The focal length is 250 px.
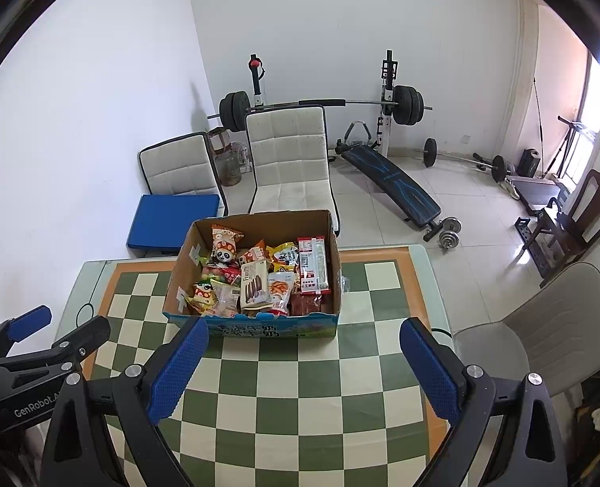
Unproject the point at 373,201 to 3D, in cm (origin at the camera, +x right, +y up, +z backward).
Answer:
(60.1, 35.0, -191.1)

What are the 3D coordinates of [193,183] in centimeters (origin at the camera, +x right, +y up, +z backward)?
(-57.1, 32.5, -119.6)

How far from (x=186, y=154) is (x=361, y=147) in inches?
61.57

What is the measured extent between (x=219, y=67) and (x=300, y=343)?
222.4 cm

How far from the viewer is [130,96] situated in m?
0.849

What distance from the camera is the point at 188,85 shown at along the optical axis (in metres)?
1.425

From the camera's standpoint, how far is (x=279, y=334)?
0.471m

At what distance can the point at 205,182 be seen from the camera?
1199 mm

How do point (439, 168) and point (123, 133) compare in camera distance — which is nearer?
point (123, 133)

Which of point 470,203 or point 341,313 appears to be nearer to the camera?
point 341,313

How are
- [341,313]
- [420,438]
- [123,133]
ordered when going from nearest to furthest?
1. [420,438]
2. [341,313]
3. [123,133]

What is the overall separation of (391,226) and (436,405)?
5.806 ft

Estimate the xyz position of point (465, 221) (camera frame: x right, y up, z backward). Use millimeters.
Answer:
(1368, 192, -1676)

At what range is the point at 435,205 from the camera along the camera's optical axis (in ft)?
5.436

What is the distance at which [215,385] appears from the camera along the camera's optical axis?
1.401ft

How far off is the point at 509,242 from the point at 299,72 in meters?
2.304

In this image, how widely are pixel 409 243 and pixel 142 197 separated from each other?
5.677 feet

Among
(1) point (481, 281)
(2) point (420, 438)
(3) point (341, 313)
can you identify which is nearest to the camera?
(2) point (420, 438)

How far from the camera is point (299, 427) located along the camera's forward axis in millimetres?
364

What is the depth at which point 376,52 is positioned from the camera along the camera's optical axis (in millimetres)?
1526

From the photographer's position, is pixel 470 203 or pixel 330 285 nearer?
pixel 330 285

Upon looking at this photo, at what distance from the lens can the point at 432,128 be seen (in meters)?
2.095

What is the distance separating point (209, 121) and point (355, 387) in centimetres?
226.3
